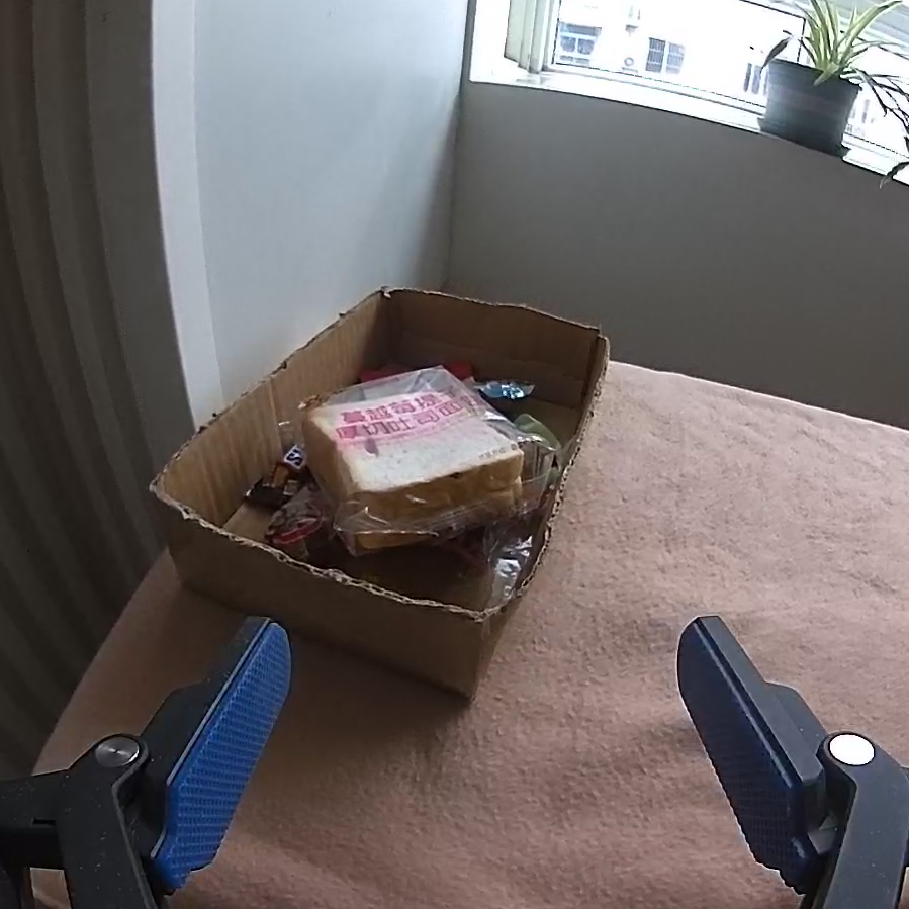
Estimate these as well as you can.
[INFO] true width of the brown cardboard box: 0.178 m
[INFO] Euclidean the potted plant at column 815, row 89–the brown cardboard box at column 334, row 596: 0.890 m
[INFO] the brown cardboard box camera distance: 0.229 m
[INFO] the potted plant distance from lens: 0.671 m
